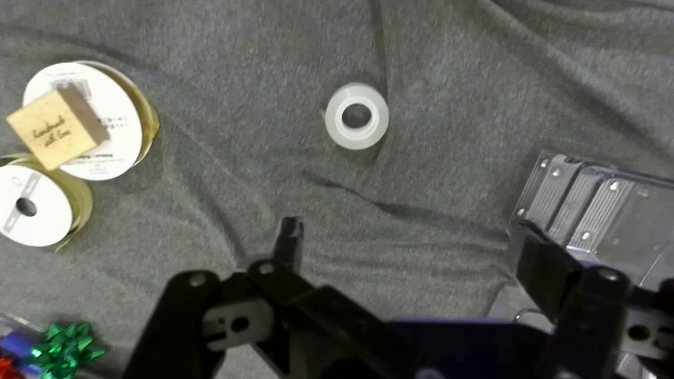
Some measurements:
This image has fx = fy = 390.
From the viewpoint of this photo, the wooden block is 0.326 m away.
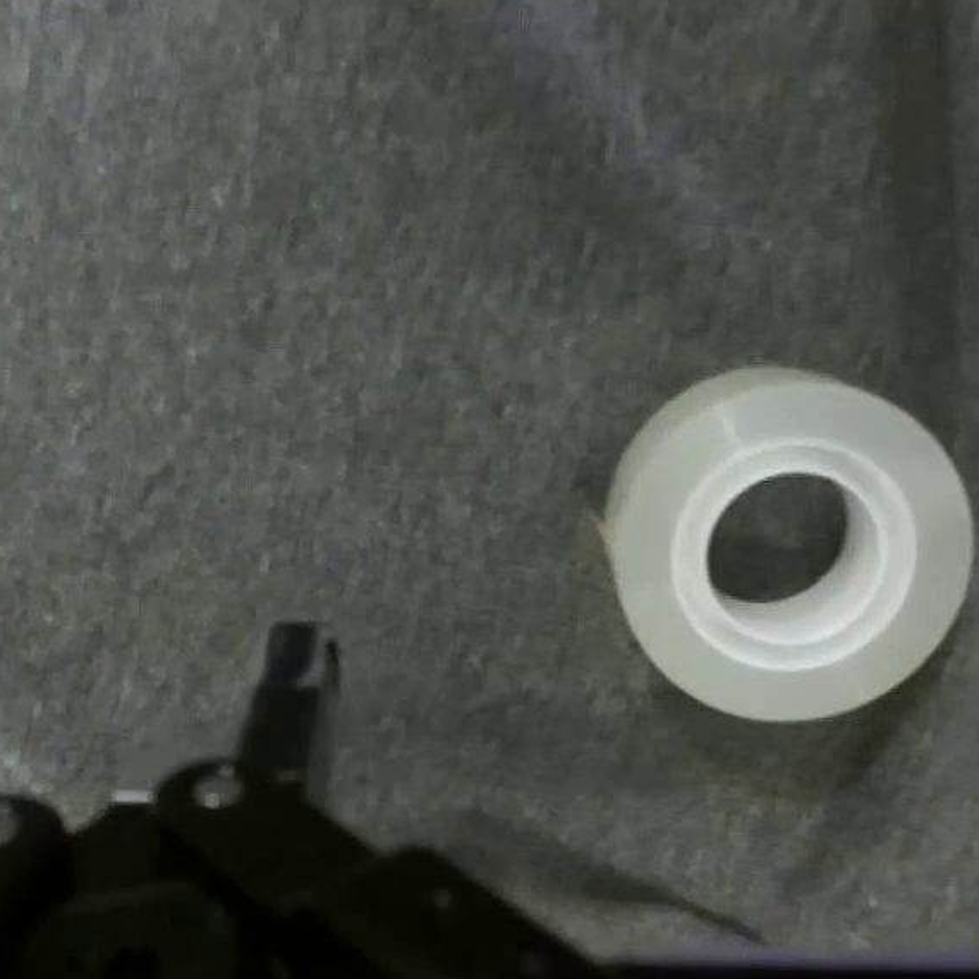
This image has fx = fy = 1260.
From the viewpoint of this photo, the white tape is 0.202 m away.
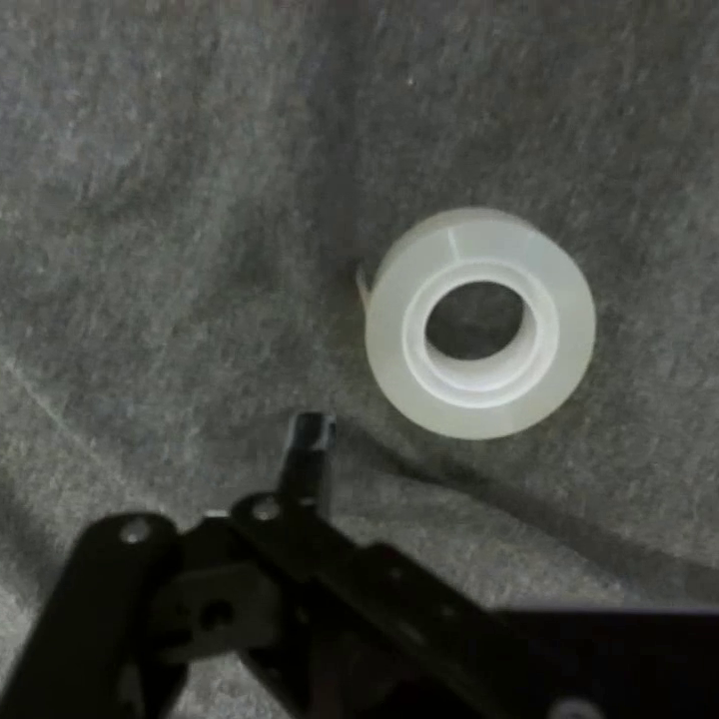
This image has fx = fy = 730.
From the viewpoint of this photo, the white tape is 0.185 m away.
